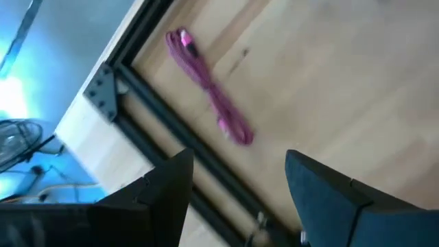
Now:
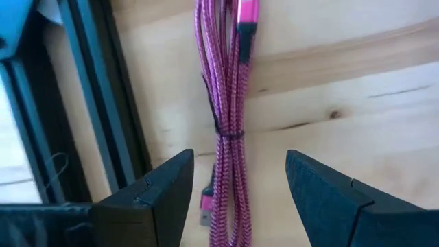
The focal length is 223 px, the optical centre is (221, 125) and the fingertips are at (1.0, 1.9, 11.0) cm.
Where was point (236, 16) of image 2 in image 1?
[183, 43]
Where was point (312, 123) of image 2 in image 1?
[240, 61]
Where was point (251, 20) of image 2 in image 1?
[189, 41]
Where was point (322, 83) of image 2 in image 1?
[233, 43]
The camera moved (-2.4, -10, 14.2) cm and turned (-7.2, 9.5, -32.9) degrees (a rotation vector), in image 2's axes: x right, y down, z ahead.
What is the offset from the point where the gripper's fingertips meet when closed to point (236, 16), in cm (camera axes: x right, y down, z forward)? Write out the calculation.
Match in image 1: (183, 43)
Lens distortion: small
With the camera's turn undone = (183, 43) rotated by (7.2, -9.5, 32.9) degrees = (207, -11)
Disparity in x = 207 - 236 = -29 px
Pixels from centre = 207 - 221 = -14 px
Depth = (focal length * move right - pixels from centre * move ahead) / disparity = (223 * (-2.4) - (-14) * 14.2) / (-29) = (-535.2 - (-198.8)) / (-29) = -336.4 / (-29) = 11.6 cm
Right of the camera = (x - centre x) * depth / focal length = (236 - 221) * 11.6 / 223 = 0.8 cm
Down from the camera = (y - centre y) * depth / focal length = (16 - 125) * 11.6 / 223 = -5.7 cm
Offset = (right, down, depth) - fingertips = (0.8, -5.7, 11.6) - (1.0, 1.9, 11.0) = (-0.2, -7.6, 0.6) cm
Would the fingertips close on that exact spot? no
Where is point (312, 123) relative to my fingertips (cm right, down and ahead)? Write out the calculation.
Match in image 1: (240, 61)
Lens distortion: small
With the camera's turn undone = (240, 61) rotated by (7.2, -9.5, 32.9) degrees = (246, 43)
Disparity in y = 43 - 123 = -80 px
Pixels from centre = 43 - 125 = -82 px
Depth = (focal length * move down - pixels from centre * move ahead) / disparity = (223 * (-10) - (-82) * 14.2) / (-80) = (-2230 - (-1164.4)) / (-80) = -1065.6 / (-80) = 13.3 cm
Right of the camera = (x - centre x) * depth / focal length = (312 - 221) * 13.3 / 223 = 5.4 cm
Down from the camera = (y - centre y) * depth / focal length = (123 - 125) * 13.3 / 223 = -0.1 cm
Offset = (right, down, depth) - fingertips = (5.4, -0.1, 13.3) - (1.0, 1.9, 11.0) = (4.4, -2.0, 2.3) cm
Would the fingertips close on that exact spot? no
